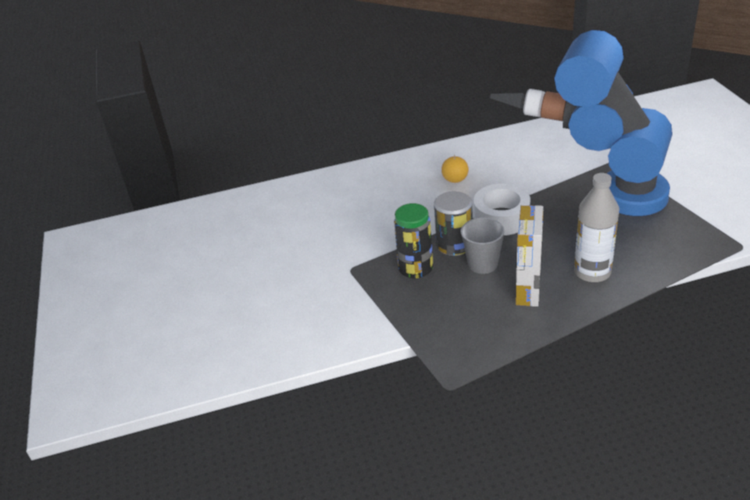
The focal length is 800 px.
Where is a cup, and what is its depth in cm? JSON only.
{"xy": [483, 252], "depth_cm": 149.4}
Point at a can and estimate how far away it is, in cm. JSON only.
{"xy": [451, 221], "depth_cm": 153.0}
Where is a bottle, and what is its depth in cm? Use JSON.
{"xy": [596, 231], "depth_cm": 141.8}
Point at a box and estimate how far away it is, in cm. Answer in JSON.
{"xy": [529, 255], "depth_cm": 138.3}
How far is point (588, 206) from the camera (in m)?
1.407
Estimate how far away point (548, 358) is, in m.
2.249
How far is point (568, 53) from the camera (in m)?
1.530
